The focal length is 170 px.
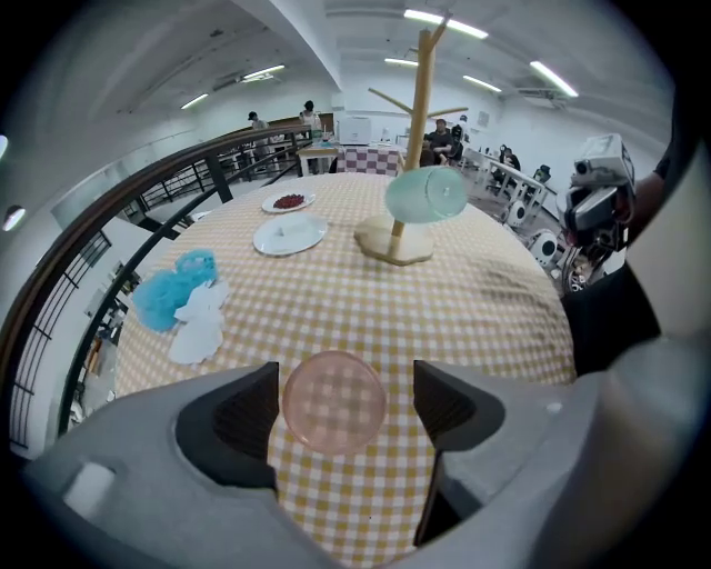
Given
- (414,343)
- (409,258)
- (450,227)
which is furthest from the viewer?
(450,227)

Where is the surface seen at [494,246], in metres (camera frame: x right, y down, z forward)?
(0.349, -0.084, 0.329)

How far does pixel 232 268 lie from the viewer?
0.897ft

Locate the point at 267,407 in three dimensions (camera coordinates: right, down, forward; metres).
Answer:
(-0.040, 0.060, 0.064)

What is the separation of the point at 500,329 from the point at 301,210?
0.484 meters

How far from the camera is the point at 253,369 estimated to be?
6.6 cm

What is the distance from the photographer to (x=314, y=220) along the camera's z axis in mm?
360

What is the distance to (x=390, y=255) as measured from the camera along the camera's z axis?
0.924 feet

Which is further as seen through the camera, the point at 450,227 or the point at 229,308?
the point at 450,227

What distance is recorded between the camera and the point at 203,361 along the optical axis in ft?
0.537

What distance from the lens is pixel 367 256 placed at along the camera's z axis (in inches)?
11.49

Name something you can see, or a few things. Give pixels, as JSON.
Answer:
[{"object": "pink cup", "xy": [333, 403]}]

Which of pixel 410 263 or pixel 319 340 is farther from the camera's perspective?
pixel 410 263

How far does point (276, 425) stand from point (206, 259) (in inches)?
11.37

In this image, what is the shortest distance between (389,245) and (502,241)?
1.090ft

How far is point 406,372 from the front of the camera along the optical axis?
0.554 ft

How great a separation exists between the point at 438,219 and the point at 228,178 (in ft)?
3.669

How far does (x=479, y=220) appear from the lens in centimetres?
40.7
